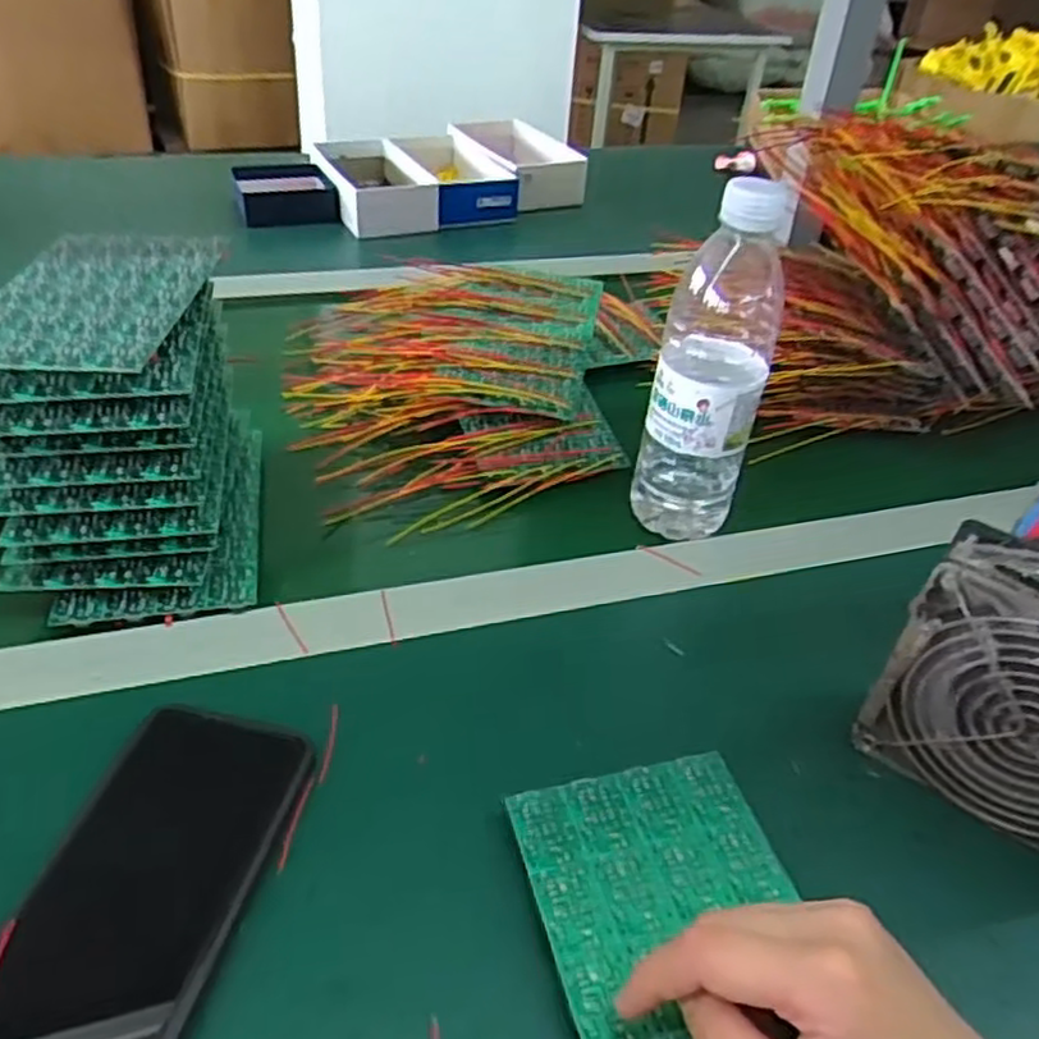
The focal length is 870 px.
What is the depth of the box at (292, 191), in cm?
93.3
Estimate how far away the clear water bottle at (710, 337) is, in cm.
50.4
